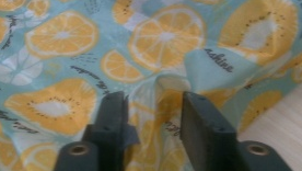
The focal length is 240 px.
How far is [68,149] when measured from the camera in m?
0.07

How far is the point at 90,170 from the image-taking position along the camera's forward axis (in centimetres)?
5.9

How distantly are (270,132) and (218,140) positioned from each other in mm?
115

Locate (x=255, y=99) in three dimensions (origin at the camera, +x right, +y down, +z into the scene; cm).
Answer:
(7.0, 0.9, 16.7)

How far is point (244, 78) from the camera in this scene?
0.486 ft

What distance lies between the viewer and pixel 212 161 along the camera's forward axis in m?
0.07

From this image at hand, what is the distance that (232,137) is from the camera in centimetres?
7.4

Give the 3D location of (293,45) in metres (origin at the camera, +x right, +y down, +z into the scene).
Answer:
(0.092, -0.026, 0.162)

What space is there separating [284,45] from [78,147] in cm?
14.6

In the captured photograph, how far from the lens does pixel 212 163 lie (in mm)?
74

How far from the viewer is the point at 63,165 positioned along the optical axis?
0.198 feet

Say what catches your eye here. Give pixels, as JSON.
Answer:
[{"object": "cloth", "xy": [162, 33]}]

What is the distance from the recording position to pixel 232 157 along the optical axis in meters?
0.07

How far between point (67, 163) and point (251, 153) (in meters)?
0.05
